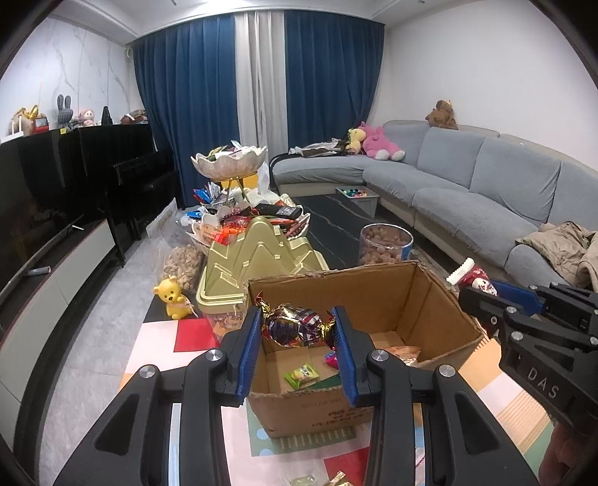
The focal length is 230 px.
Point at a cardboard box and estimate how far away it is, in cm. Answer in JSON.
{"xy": [399, 303], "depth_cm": 31.7}
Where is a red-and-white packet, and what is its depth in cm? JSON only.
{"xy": [470, 274], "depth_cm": 13.0}
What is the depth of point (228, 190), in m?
0.87
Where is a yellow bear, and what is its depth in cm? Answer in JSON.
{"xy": [179, 307], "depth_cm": 40.7}
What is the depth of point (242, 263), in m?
0.32
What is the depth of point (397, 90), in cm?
211.2
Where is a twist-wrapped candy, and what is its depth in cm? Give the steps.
Location: (293, 326)
Opposite edges: (286, 346), (299, 306)
Size in pixels = √((299 − 286)² + (346 − 306)²) = 42 px
True size ≈ 2.1 cm
Distance = focal length × true size / size in pixels = 230 × 2.1 / 42 = 11.5 cm
